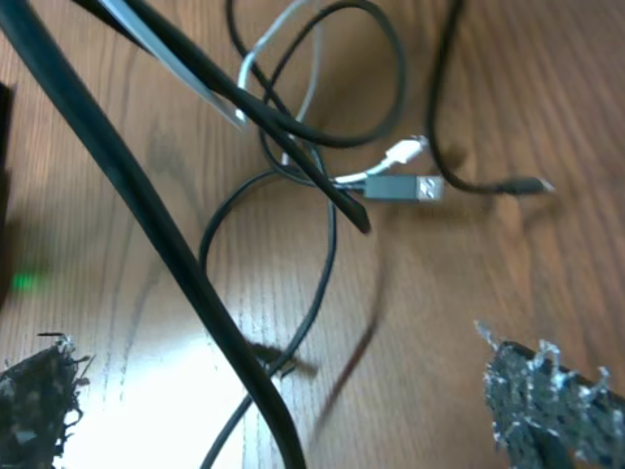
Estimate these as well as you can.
Is pixel (534, 282) more distant from the camera than 10 cm? Reply YES or NO.
YES.
I need to know which is nearer the camera, pixel (422, 252) or pixel (231, 35).
Pixel (422, 252).
Is the camera more than 5 cm away from pixel (603, 434)? Reply YES or NO.
YES.
what is distance of pixel (468, 427) to the camera
No need to be exact.
23 cm.
Which is at less depth: pixel (337, 37) or pixel (313, 438)?
Pixel (313, 438).
how far apart pixel (468, 427) and pixel (534, 282)
No need to be exact.
9 cm.
